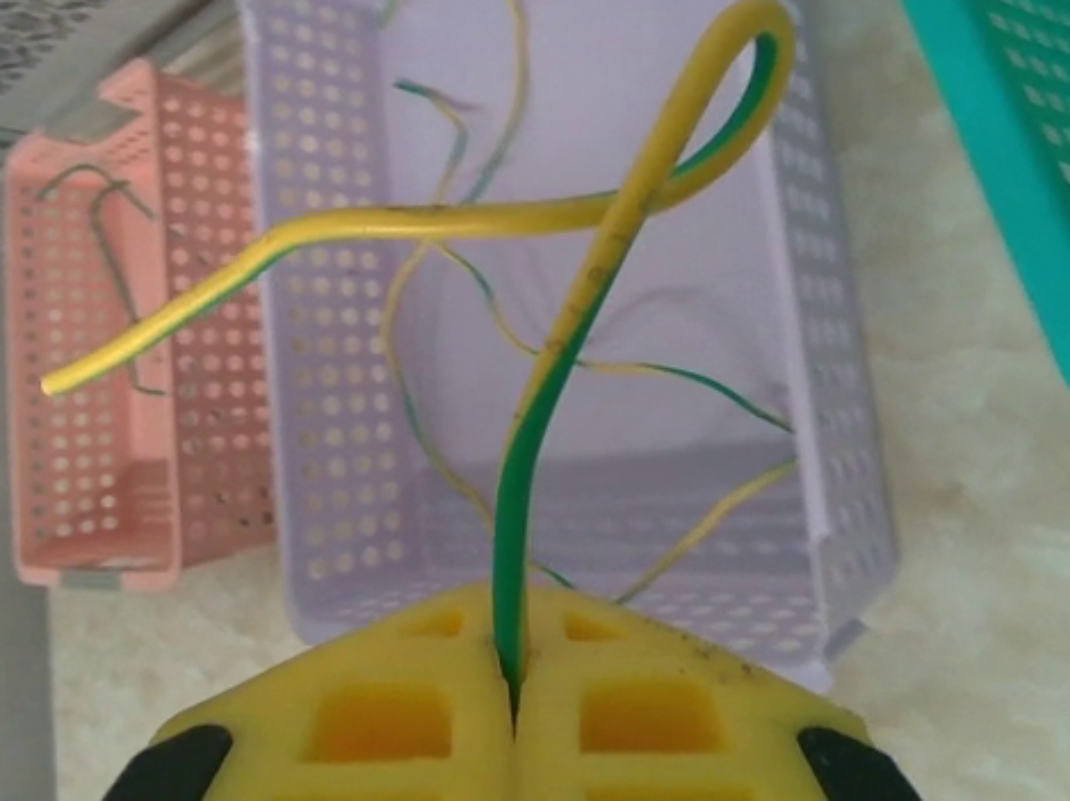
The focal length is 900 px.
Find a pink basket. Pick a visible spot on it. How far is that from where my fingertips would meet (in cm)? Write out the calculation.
Where the fingertips would meet: pixel (519, 629), depth ≈ 9.3 cm
Pink basket: pixel (140, 473), depth ≈ 64.7 cm
Forward = object depth − fingertip depth = 64.7 − 9.3 = 55.4 cm
Right of the fingertips ≈ -27.1 cm
Down from the fingertips ≈ 9.7 cm
Distance = √(forward² + right² + down²) = √(55.4² + (-27.1)² + 9.7²) = 62.4 cm
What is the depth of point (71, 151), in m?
0.618
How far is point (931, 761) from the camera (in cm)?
30.2
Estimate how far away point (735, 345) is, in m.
0.353
